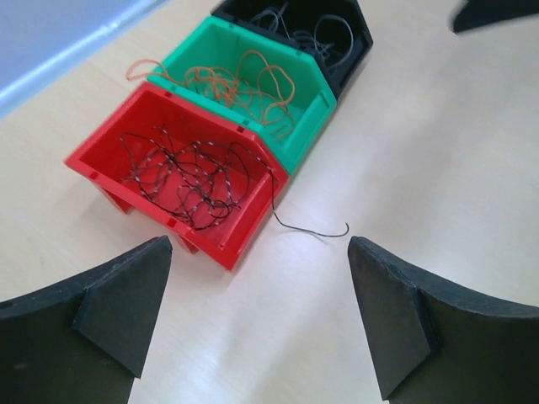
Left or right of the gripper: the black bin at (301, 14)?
right
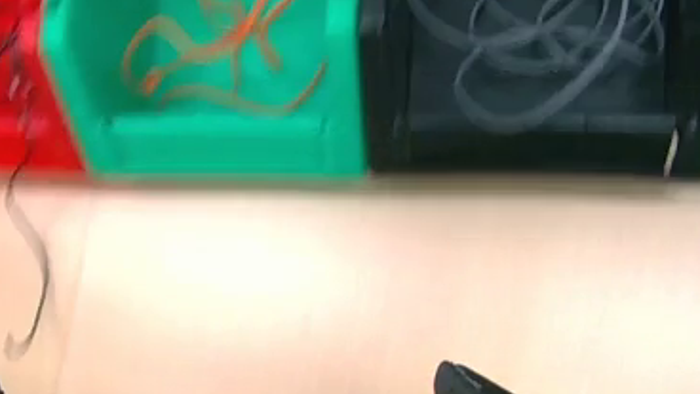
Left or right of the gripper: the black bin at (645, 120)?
right
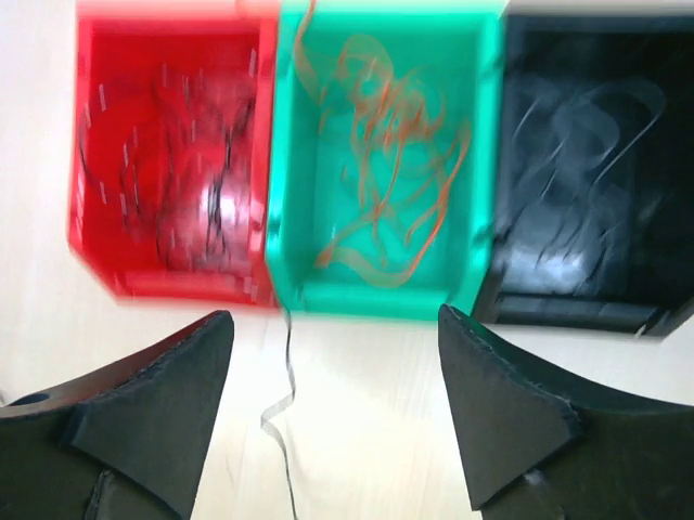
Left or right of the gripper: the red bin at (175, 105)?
left
